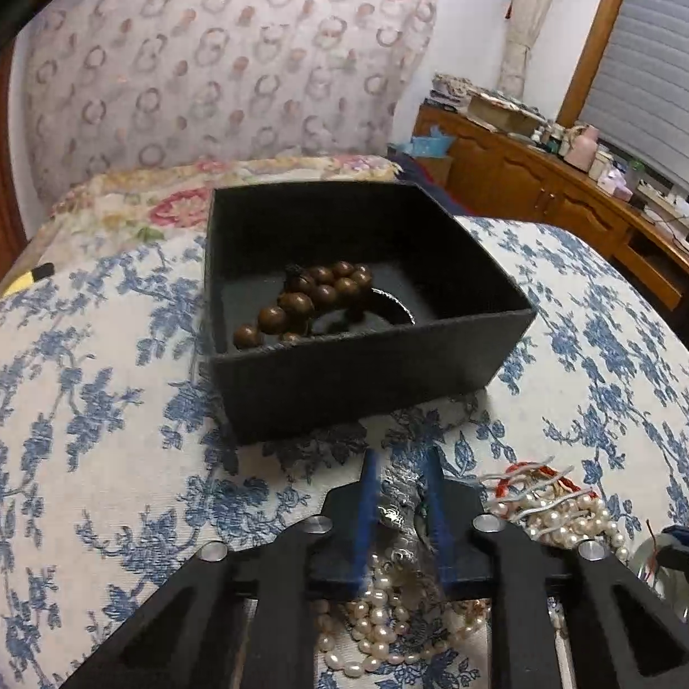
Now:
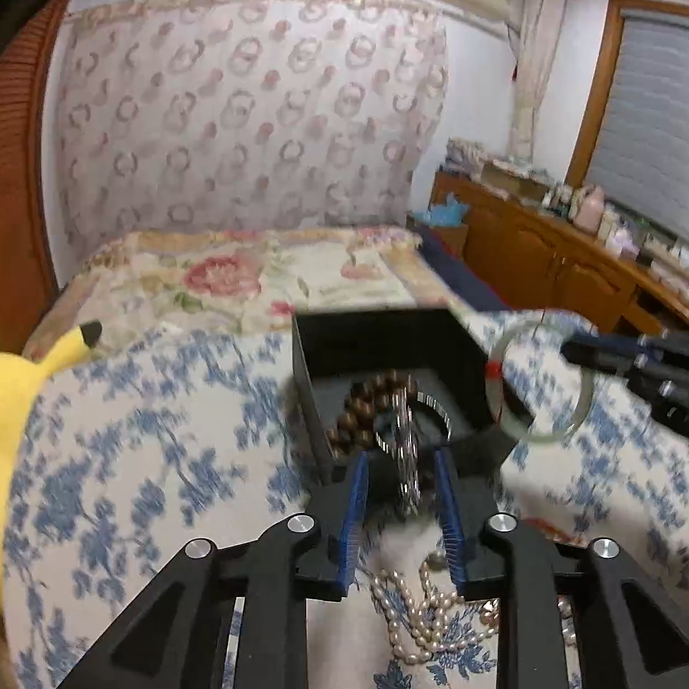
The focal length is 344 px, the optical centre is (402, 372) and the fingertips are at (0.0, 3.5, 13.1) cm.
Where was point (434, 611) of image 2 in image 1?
[388, 600]
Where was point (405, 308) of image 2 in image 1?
[360, 179]
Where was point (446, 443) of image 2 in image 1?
[399, 333]
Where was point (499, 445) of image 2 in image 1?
[476, 346]
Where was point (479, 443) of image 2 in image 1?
[445, 337]
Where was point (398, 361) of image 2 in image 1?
[354, 254]
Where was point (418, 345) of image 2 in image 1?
[379, 232]
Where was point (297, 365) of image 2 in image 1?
[214, 250]
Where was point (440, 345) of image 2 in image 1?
[407, 232]
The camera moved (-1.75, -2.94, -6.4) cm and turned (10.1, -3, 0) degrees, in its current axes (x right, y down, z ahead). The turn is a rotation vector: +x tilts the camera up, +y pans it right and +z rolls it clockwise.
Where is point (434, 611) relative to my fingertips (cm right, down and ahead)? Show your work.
Match in image 1: (388, 600)
Lens distortion: too large to triangulate
Depth ≈ 15.2 cm
Right of the camera ≈ 1.7 cm
Down from the camera ≈ 12.8 cm
Offset = (right, down, depth) − fingertips = (1.7, 12.8, 15.2) − (0.0, 3.5, 13.1) = (1.7, 9.3, 2.1) cm
Would the fingertips close on that exact spot? no
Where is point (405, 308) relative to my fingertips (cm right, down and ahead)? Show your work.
Match in image 1: (360, 179)
Lens distortion: too large to triangulate
Depth ≈ 26.4 cm
Right of the camera = (x − centre x) × depth / focal length = (405 − 402) × 26.4 / 344 = 0.2 cm
Down from the camera = (y − centre y) × depth / focal length = (308 − 372) × 26.4 / 344 = -4.9 cm
Offset = (right, down, depth) − fingertips = (0.2, -4.9, 26.4) − (0.0, 3.5, 13.1) = (0.2, -8.4, 13.3) cm
Would the fingertips close on that exact spot? no
